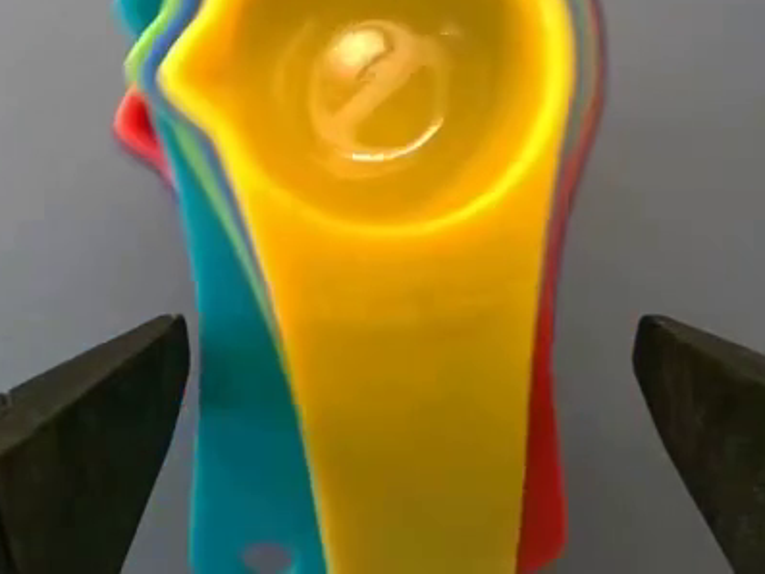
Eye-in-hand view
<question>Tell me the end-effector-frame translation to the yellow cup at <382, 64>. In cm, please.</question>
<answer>left by 0.6, then up by 4.7, then forward by 0.4</answer>
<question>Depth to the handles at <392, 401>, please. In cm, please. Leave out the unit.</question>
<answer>9.0</answer>
